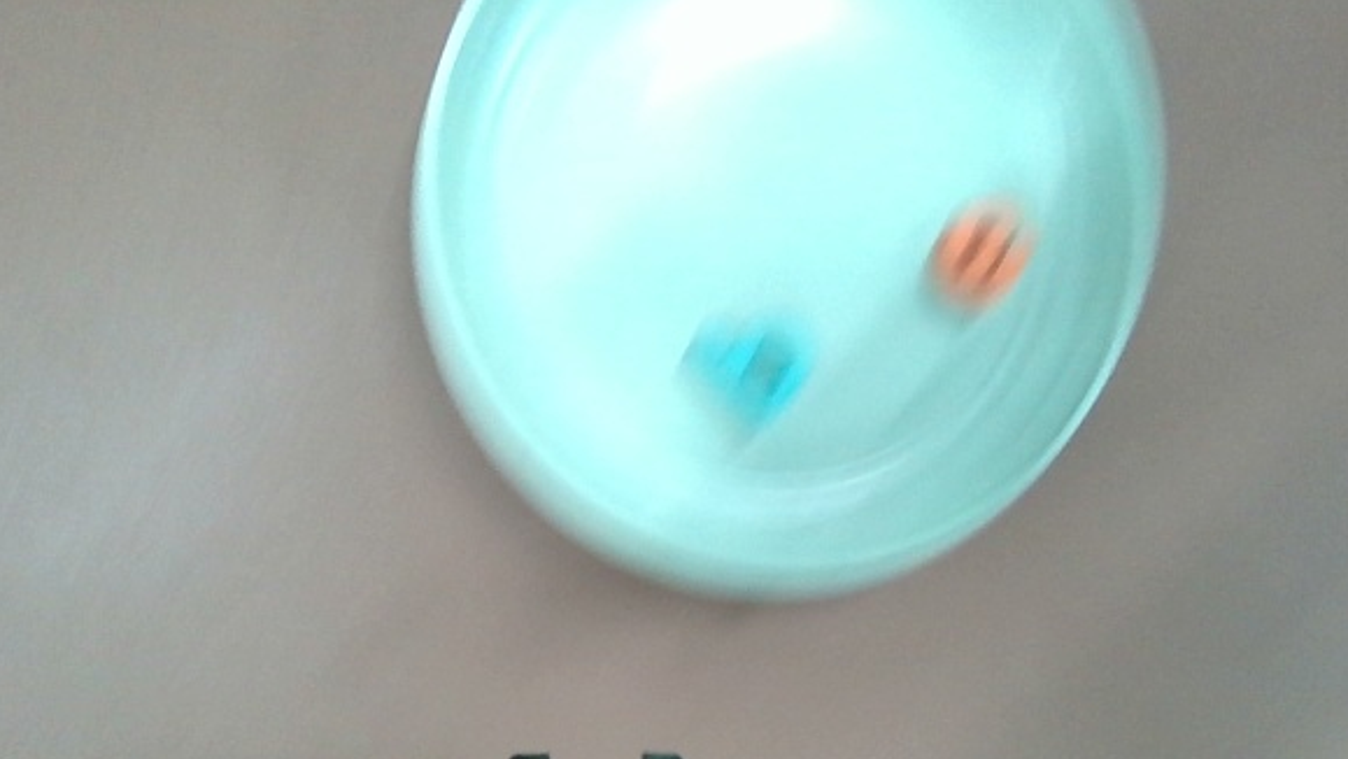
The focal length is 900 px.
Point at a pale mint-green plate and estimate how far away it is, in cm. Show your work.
Pixel: (706, 140)
Endpoints: (417, 259), (1151, 259)
Size in pixels = 1151 - 417 = 734 px
True size ≈ 19.9 cm
Distance = focal length · true size / size in pixels = 900 · 19.9 / 734 = 24.4 cm
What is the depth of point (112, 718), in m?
0.261
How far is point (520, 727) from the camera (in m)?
0.279
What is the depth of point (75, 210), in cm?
23.6
